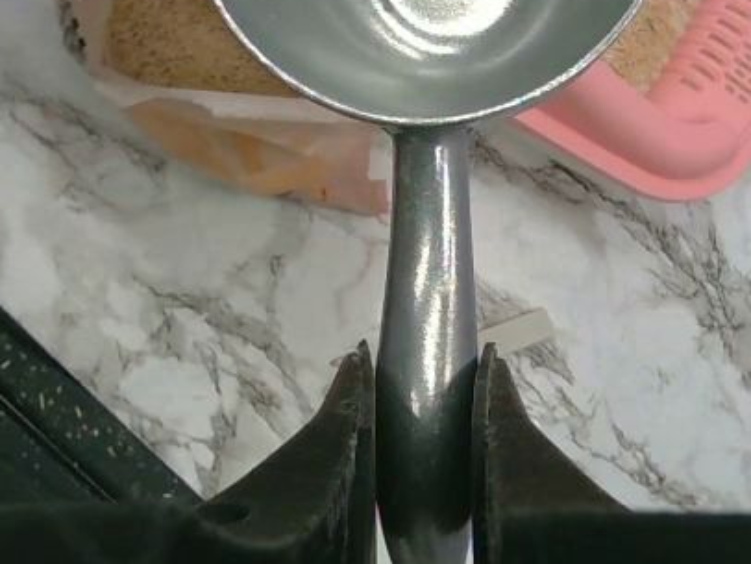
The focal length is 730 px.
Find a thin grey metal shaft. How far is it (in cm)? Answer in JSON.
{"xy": [428, 352], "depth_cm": 12.8}
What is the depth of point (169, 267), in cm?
42.0
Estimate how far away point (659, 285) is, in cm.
50.4
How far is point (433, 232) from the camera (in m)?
0.13
